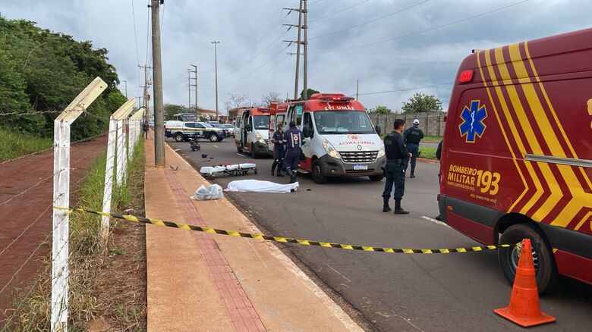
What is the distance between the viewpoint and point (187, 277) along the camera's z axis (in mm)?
4492

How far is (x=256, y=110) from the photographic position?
20.4 m

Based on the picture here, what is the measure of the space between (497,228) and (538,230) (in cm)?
53

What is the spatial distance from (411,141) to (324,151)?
8.99 feet

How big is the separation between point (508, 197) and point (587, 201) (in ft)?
2.68

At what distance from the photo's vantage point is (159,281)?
432cm

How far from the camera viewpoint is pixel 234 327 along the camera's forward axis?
346cm

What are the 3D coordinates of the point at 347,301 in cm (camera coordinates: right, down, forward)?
(49, 130, 418)

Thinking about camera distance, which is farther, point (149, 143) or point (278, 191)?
point (149, 143)

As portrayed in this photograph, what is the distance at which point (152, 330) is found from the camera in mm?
3367

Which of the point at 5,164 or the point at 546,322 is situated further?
the point at 5,164

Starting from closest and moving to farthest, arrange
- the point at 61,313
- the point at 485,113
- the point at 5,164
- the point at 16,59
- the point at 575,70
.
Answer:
the point at 61,313, the point at 575,70, the point at 485,113, the point at 5,164, the point at 16,59

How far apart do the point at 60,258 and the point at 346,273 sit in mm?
2936

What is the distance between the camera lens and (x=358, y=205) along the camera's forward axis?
28.8ft

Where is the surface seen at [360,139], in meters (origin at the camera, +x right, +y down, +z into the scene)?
(1.69, -0.68, 11.33)

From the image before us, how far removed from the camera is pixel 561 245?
3.78 m

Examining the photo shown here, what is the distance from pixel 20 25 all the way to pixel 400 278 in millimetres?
39356

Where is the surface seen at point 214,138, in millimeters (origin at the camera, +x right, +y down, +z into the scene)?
(-6783, -2303, 36188)

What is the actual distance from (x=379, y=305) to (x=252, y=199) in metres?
5.67

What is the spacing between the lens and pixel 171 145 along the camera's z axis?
30422mm

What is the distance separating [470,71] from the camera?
496 centimetres

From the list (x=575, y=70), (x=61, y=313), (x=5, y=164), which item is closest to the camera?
(x=61, y=313)

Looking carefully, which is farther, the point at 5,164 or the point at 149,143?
the point at 149,143
